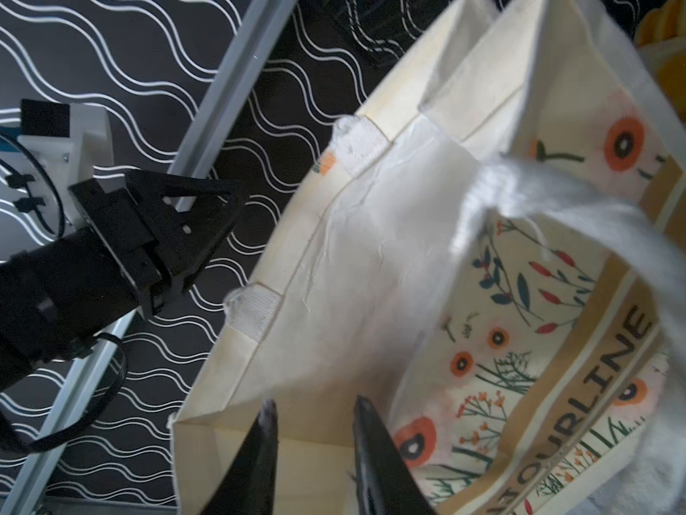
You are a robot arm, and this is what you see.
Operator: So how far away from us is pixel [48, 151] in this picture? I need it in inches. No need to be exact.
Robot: Estimated at 6 inches.
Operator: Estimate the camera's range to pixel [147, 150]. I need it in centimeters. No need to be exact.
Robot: 25 centimeters, roughly.
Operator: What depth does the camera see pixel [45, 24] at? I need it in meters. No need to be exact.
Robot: 0.19 meters from the camera.
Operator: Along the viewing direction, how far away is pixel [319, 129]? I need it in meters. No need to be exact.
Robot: Pixel [319, 129] sits about 0.30 meters away.
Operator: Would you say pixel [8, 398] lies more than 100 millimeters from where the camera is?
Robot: yes
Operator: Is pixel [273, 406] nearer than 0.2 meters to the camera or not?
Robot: yes
